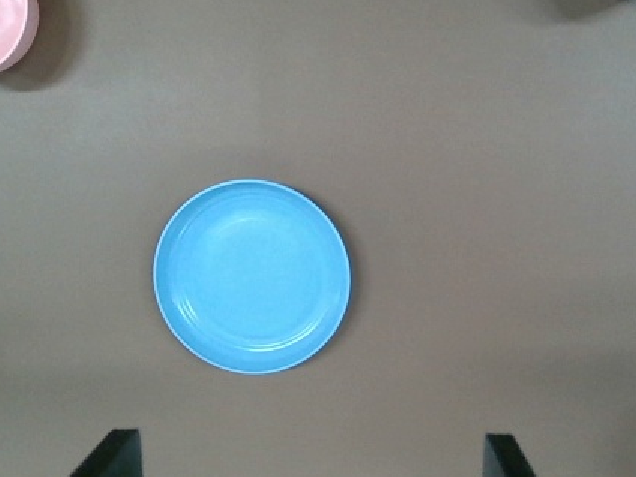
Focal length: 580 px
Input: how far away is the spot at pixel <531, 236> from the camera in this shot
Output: That's 57.3 cm.
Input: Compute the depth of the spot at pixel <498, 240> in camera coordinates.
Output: Close to 57.7 cm.
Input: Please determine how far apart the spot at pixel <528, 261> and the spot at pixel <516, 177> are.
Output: 8.6 cm
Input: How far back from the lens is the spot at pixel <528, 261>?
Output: Roughly 57.7 cm.
